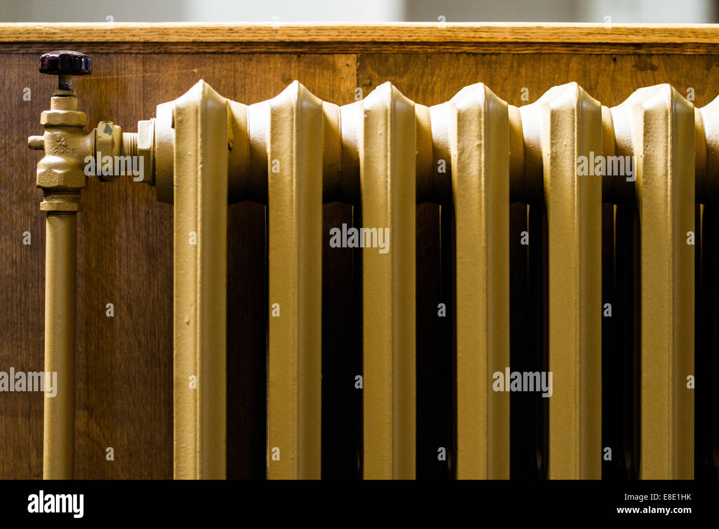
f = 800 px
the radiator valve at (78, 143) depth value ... 0.548 metres
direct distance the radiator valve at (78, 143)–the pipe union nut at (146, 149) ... 0.060 metres
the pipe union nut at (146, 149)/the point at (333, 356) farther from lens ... the point at (333, 356)
